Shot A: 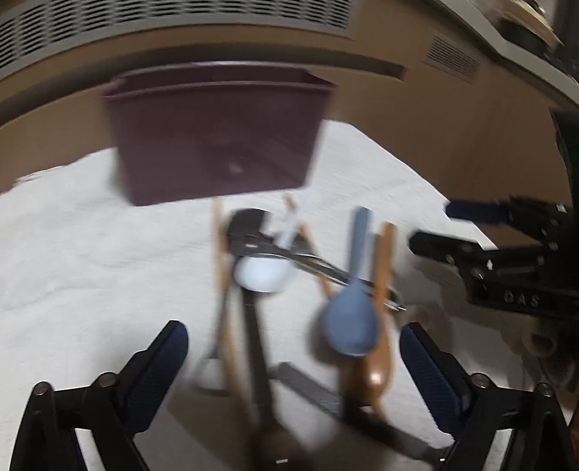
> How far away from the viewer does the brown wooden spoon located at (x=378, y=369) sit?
127 mm
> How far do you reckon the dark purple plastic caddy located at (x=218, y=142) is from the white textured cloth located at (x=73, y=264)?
149 mm
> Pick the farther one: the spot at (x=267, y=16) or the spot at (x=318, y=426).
The spot at (x=267, y=16)
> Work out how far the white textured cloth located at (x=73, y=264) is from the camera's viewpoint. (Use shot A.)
157 mm
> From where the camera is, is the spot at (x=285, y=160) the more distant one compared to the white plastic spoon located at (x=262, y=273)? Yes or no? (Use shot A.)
Yes
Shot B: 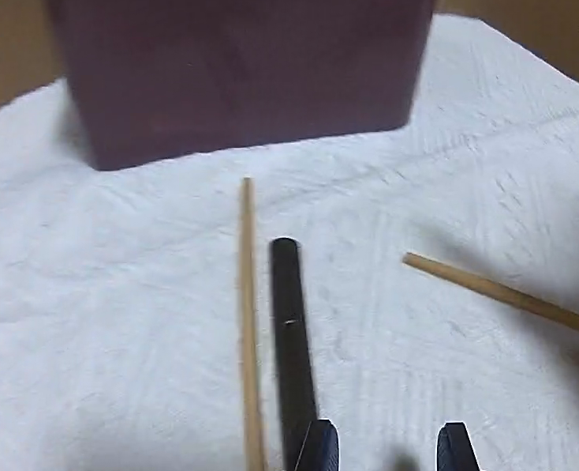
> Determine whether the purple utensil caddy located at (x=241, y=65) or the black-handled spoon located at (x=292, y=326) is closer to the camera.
The black-handled spoon
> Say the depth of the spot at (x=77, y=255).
202 mm
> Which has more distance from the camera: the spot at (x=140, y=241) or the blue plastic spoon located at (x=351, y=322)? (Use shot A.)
The spot at (x=140, y=241)
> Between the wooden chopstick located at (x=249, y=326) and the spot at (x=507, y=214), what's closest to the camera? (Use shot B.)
The wooden chopstick located at (x=249, y=326)
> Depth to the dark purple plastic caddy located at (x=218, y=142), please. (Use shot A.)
194 mm
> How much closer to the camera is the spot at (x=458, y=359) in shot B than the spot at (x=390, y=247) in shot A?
41 mm
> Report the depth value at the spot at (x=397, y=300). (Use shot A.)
183 mm
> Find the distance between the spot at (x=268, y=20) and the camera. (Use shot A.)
243 mm
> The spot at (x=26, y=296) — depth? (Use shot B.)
188 mm
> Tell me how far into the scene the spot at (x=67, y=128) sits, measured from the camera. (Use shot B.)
269 mm
